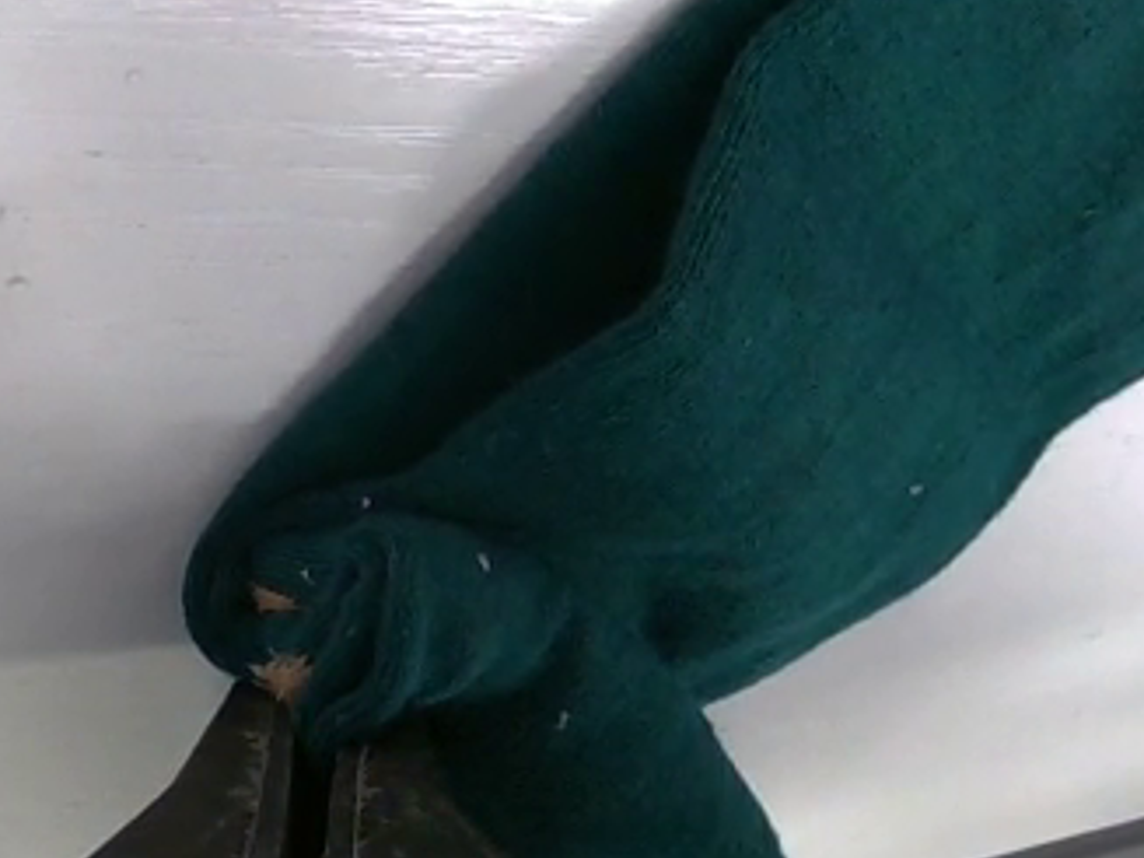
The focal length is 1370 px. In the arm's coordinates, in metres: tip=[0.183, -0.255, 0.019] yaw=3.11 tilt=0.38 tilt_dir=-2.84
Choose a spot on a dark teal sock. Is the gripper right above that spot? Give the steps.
Dark teal sock: pixel (935, 292)
Spot straight below the gripper: (291, 626)
Gap right in the image ≈ 0.071 m
Gap up in the image ≈ 0.033 m
Image right, in the arm's axes = (cos(yaw), sin(yaw)) = (cos(3.11), sin(3.11)) = (-1.000, 0.032)
Image up, in the arm's axes = (-sin(yaw), cos(yaw)) = (-0.032, -1.000)
Move = gap right × image right + gap up × image up = 0.071 × (-1.000, 0.032) + 0.033 × (-0.032, -1.000) = (-0.072, -0.031) m
Target = tip + move = (0.183, -0.255) + (-0.072, -0.031) = (0.111, -0.286) m
Distance to move = √((-0.072)² + (-0.031)²) = 0.078 m
Lined up (within 0.02 m)? 0.078 ≥ 0.02, so no
